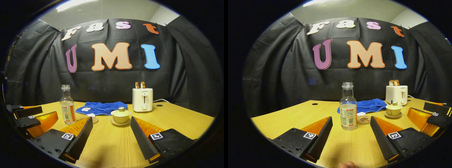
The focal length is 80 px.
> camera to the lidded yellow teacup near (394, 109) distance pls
Looks like 24.2 cm.
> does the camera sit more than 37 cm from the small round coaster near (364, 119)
Nope.
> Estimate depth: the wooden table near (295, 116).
About 33.0 cm from the camera.
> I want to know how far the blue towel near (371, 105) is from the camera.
Somewhere near 43.6 cm.
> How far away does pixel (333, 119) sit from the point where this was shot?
I'd say 32.7 cm.
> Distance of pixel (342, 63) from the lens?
It's about 63.1 cm away.
